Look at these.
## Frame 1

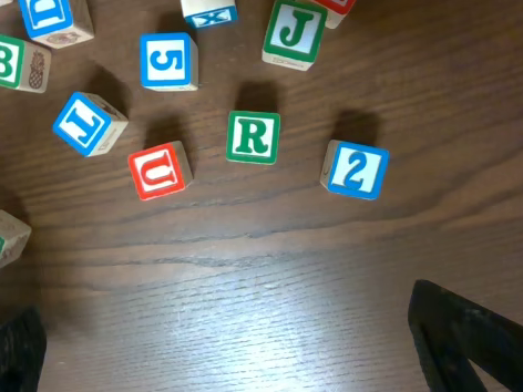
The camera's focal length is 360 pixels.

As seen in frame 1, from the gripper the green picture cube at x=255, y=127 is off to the right.
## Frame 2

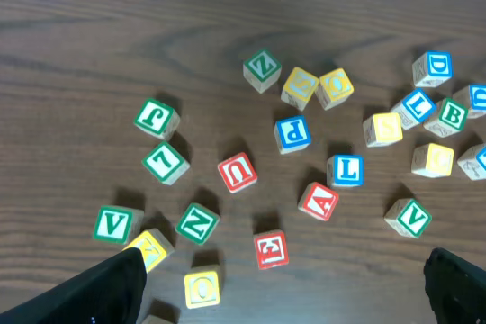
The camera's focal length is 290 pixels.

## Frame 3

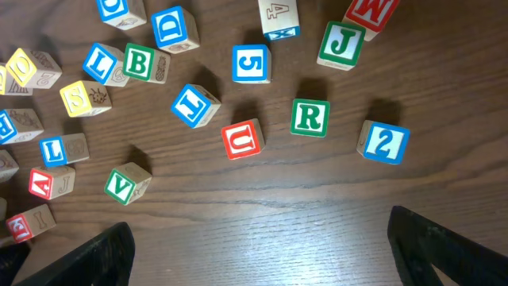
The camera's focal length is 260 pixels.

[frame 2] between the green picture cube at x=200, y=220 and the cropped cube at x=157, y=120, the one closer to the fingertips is the green picture cube.
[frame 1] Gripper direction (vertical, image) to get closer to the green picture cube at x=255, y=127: up.
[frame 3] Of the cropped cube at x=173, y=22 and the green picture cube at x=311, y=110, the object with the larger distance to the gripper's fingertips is the cropped cube.
